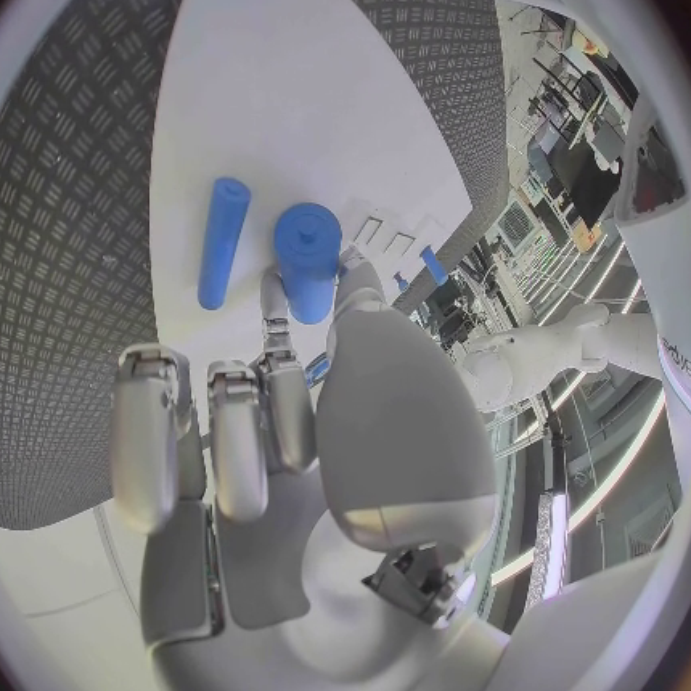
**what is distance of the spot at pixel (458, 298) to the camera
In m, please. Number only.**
1.670

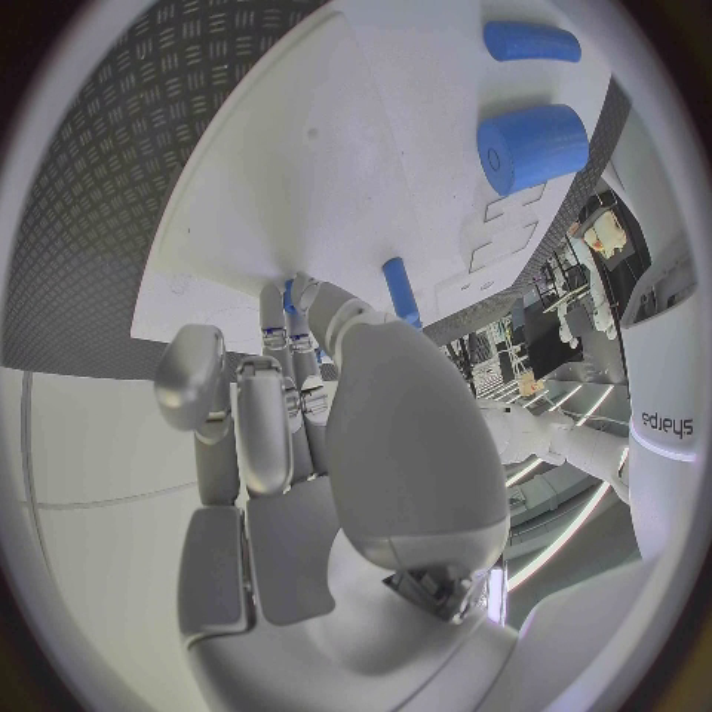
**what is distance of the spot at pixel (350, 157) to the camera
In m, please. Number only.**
0.077

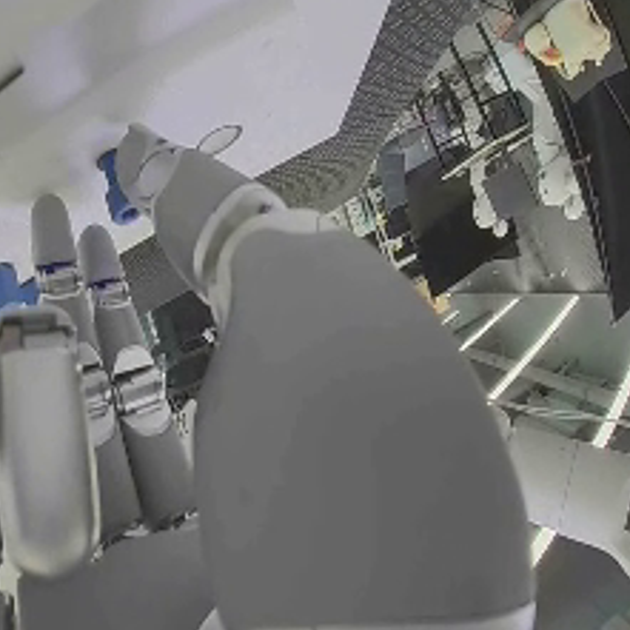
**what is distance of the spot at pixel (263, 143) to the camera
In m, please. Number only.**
0.205

